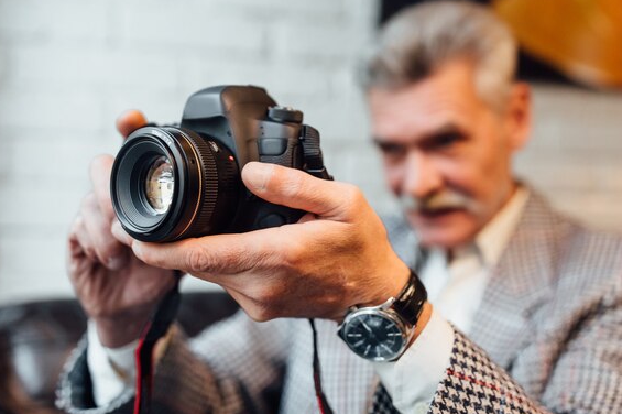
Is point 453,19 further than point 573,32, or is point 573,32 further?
point 573,32

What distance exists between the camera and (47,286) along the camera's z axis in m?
1.20

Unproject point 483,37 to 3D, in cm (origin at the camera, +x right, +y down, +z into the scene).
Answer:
(26, -26, 99)

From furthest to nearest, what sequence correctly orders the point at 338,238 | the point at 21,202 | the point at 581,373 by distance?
1. the point at 21,202
2. the point at 581,373
3. the point at 338,238

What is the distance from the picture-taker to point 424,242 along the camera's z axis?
101 centimetres

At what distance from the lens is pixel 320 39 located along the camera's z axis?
1.24 meters

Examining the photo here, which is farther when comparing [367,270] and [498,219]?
[498,219]

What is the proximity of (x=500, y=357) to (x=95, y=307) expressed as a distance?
0.49 metres

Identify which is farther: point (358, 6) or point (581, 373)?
point (358, 6)

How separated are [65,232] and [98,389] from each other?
1.45 feet

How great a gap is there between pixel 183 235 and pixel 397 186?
567 millimetres

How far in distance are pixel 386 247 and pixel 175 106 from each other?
72cm

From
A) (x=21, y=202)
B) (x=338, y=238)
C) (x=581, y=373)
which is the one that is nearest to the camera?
(x=338, y=238)

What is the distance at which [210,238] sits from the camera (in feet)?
1.71

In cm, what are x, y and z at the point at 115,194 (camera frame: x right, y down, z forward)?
(-16, -1, 55)

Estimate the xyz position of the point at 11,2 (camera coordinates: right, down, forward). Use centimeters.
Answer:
(-51, -35, 113)

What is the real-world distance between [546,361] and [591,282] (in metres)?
0.13

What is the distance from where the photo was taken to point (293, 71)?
1227 millimetres

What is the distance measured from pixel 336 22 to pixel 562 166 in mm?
557

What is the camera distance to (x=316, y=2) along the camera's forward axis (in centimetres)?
123

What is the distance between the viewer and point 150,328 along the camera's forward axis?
0.70 metres

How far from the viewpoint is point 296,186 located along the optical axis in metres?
0.52

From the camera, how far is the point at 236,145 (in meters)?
0.57
